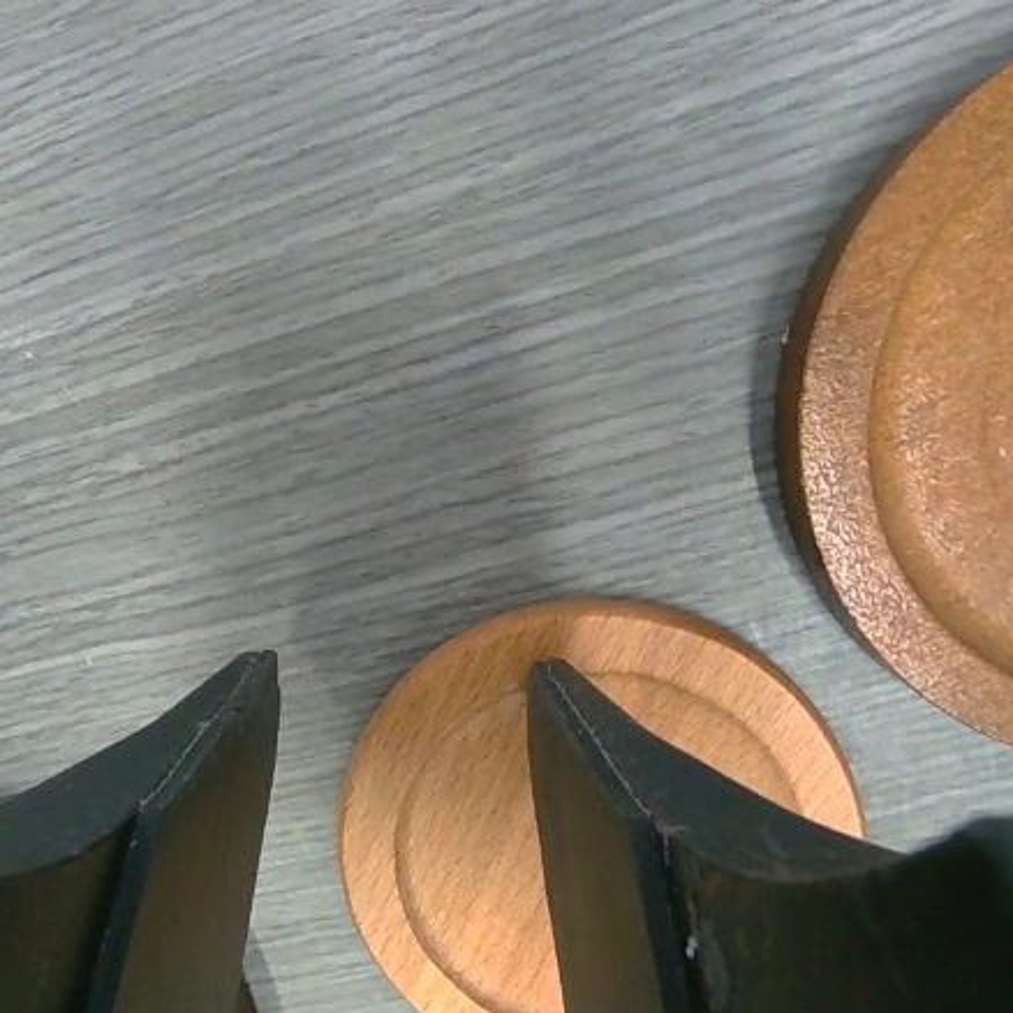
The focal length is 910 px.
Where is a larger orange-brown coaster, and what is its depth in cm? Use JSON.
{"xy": [972, 392], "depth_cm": 13.1}
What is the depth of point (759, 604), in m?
0.151
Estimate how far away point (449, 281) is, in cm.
14.6
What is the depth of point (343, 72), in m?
0.141
